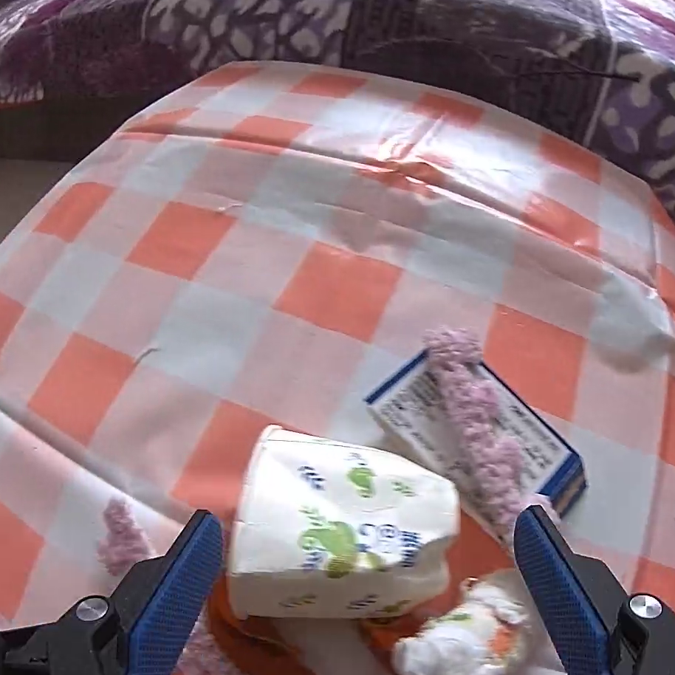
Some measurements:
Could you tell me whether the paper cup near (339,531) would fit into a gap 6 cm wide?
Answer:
No
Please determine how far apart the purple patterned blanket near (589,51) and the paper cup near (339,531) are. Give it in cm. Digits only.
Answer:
45.8
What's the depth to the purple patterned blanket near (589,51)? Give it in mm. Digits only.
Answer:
298
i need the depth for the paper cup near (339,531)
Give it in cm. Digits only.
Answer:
15.6
